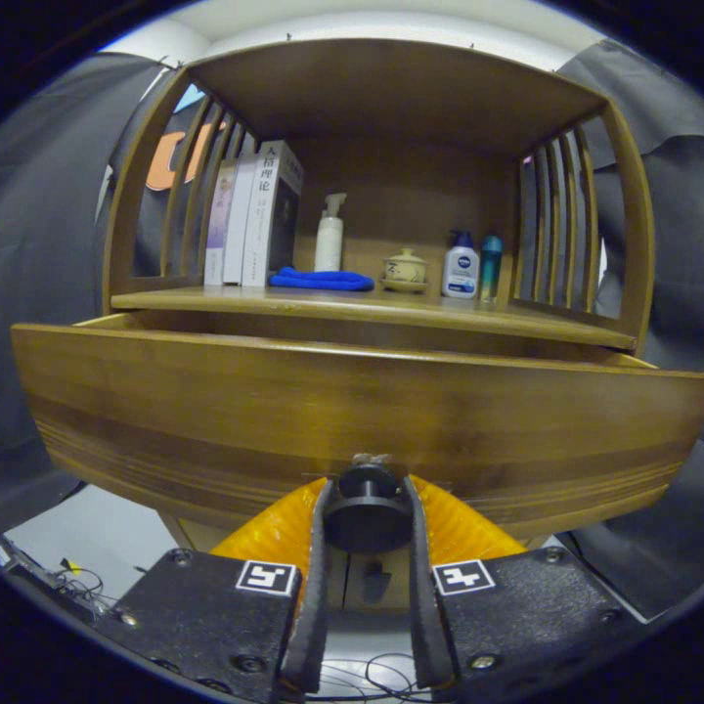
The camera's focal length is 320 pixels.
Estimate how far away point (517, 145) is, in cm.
41.2
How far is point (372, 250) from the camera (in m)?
0.549
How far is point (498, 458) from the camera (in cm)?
14.0
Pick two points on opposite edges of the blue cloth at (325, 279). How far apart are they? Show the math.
Actual size ≈ 14.5 cm
Opposite edges: (273, 276), (373, 282)
Apparent size = √((373 - 273)² + (282 - 276)²) = 100 px
